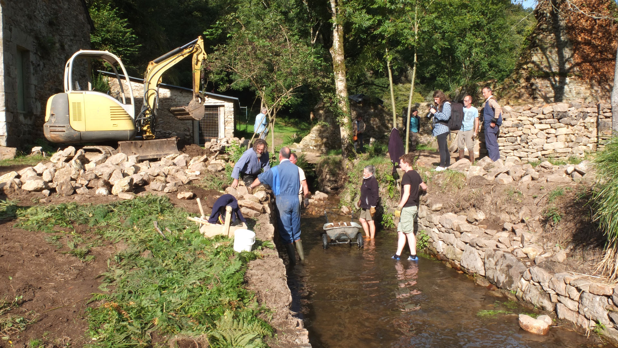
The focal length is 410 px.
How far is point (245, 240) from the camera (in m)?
5.74
